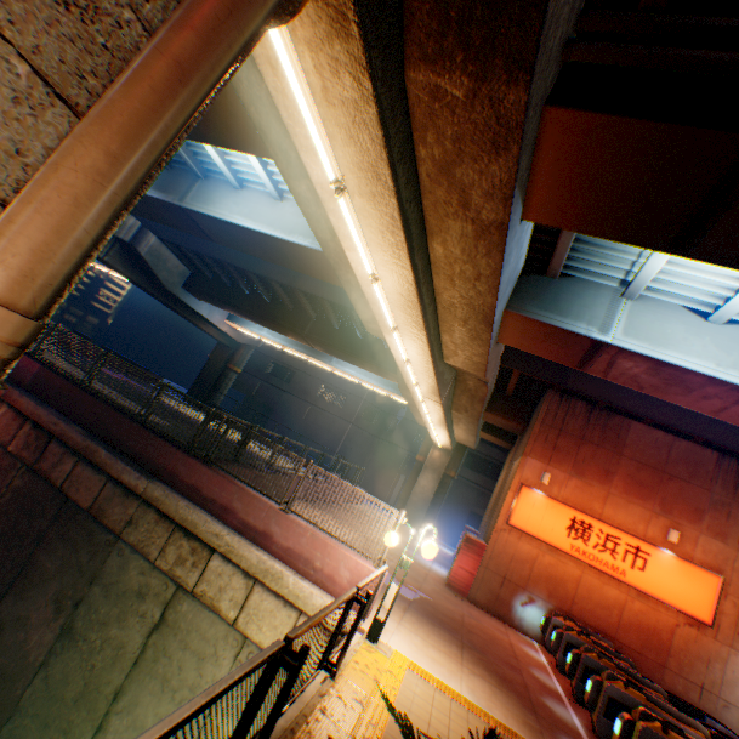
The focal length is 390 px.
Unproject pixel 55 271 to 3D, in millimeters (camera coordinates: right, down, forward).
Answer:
(-866, -272, 1082)

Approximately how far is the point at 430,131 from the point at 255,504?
8291mm

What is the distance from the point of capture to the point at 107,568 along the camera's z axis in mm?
9325

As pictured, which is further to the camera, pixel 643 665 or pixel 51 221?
pixel 643 665

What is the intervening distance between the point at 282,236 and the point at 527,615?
50.9ft

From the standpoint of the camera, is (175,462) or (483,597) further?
(483,597)

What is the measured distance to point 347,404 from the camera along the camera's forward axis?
44.4m

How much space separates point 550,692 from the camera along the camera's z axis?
9232mm

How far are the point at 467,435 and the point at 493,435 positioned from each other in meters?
2.28

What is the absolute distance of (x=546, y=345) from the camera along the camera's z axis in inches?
408

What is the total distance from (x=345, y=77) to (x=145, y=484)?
31.6 feet

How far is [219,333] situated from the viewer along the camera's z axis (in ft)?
113

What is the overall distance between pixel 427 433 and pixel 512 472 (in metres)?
14.1

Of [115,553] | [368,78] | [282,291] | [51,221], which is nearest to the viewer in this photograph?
[51,221]

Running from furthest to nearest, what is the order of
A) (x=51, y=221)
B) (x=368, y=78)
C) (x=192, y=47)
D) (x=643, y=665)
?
(x=643, y=665)
(x=368, y=78)
(x=192, y=47)
(x=51, y=221)

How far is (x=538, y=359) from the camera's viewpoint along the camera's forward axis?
16.8 meters

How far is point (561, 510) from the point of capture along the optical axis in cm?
1451

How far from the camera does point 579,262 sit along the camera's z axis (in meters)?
9.24

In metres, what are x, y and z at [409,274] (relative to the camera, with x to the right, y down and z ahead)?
(0.76, -1.78, 7.24)

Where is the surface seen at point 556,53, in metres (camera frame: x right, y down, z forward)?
(2.14, -3.60, 4.32)

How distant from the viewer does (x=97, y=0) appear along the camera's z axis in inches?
48.3

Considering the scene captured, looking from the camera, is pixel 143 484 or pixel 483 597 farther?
pixel 483 597

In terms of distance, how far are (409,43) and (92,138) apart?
429cm
